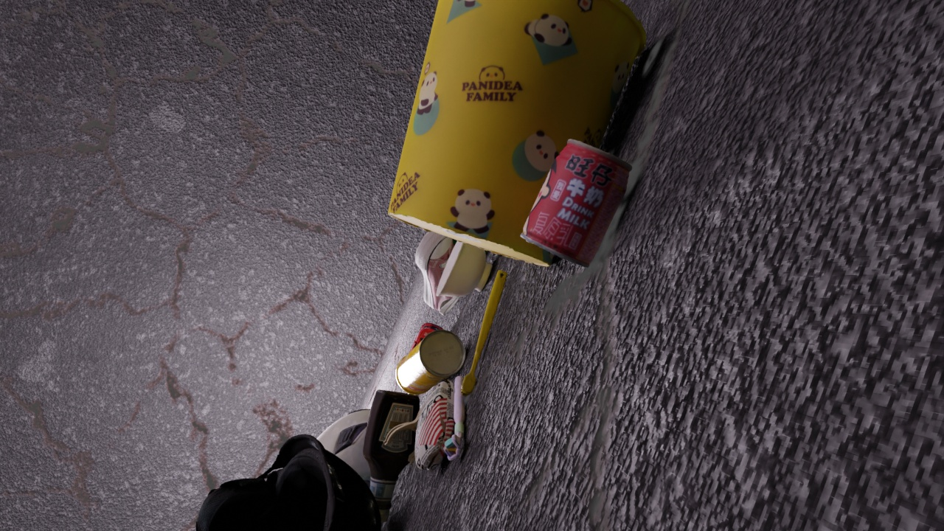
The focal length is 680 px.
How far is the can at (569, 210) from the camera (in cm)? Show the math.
Edge pixels: (603, 150), (553, 254)
True size parallel to the image plane ≈ 9.9 cm
Size in pixels = sqrt((603 - 553)^2 + (254 - 150)^2) = 115 px
Depth = focal length * true size / size in pixels = 680 * 9.9 / 115 = 58.5 cm
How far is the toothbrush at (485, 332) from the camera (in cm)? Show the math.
Edge pixels: (502, 270), (465, 395)
True size parallel to the image plane ≈ 16.9 cm
Size in pixels = sqrt((502 - 465)^2 + (395 - 270)^2) = 130 px
Depth = focal length * true size / size in pixels = 680 * 16.9 / 130 = 88.4 cm
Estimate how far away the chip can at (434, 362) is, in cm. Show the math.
Edge pixels: (403, 390), (459, 338)
True size parallel to the image plane ≈ 12.1 cm
Size in pixels = sqrt((459 - 403)^2 + (390 - 338)^2) = 76 px
Depth = focal length * true size / size in pixels = 680 * 12.1 / 76 = 108.3 cm
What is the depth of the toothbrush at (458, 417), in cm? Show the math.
Edge pixels: (462, 376), (449, 460)
True size parallel to the image plane ≈ 10.3 cm
Size in pixels = sqrt((462 - 449)^2 + (460 - 376)^2) = 85 px
Depth = focal length * true size / size in pixels = 680 * 10.3 / 85 = 82.4 cm
